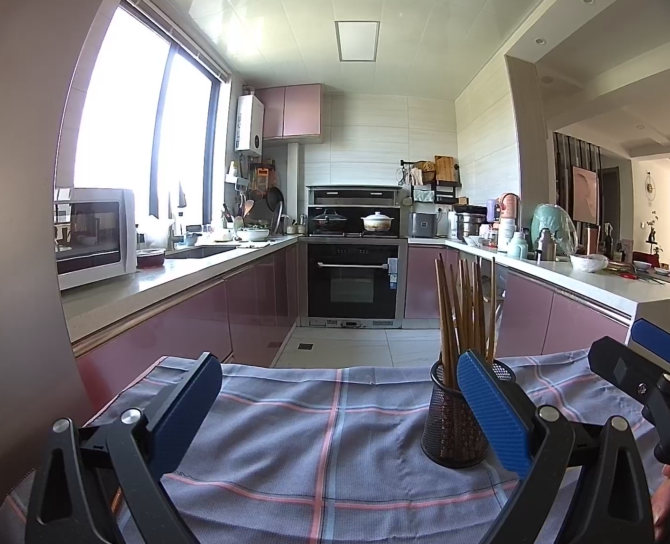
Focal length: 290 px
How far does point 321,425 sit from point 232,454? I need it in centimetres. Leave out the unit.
10.9
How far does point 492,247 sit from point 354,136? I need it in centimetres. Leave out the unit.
178.4
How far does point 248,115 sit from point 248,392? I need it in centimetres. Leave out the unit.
246.8
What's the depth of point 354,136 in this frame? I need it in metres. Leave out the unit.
2.740
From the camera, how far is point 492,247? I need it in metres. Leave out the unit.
1.744
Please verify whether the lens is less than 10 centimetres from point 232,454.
Nope
